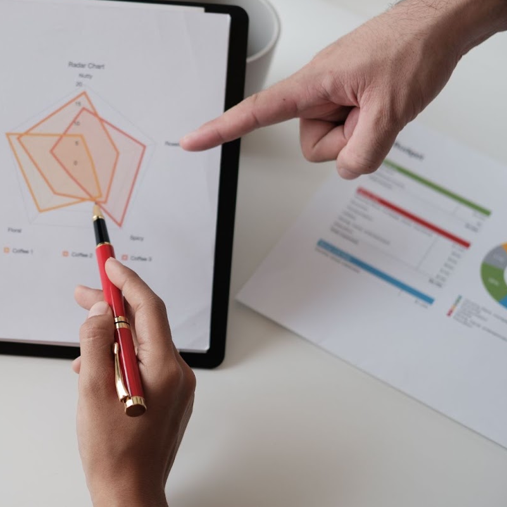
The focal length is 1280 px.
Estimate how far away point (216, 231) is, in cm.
81.5
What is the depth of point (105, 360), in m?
0.713
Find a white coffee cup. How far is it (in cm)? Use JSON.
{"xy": [255, 19], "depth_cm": 86.0}
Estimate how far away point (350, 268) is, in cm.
84.6
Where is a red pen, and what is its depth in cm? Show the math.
Pixel: (121, 326)
Endpoints: (95, 204), (135, 415)
Apparent size = √((135 − 95)² + (415 − 204)²) = 215 px
True size ≈ 11.9 cm
Distance = focal length × true size / apparent size = 1280 × 11.9 / 215 = 70.8 cm
